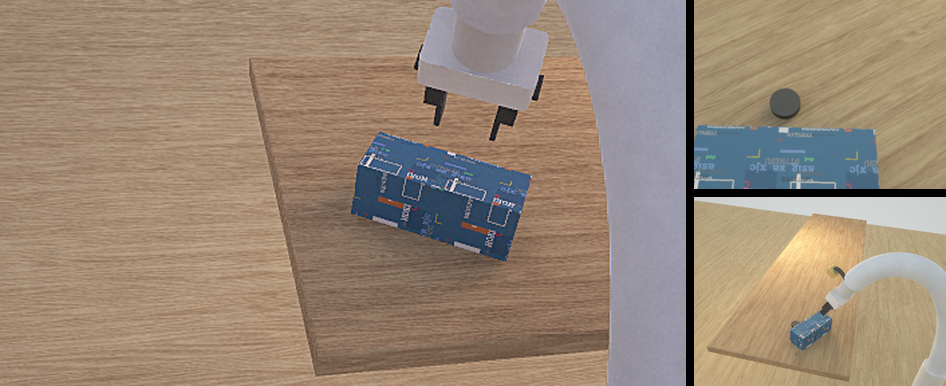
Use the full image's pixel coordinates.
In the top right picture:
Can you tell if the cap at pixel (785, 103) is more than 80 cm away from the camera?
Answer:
no
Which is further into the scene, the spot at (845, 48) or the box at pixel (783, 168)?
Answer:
The spot at (845, 48) is the farther one.
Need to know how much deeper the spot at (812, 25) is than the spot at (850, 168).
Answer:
Estimated 16 cm.
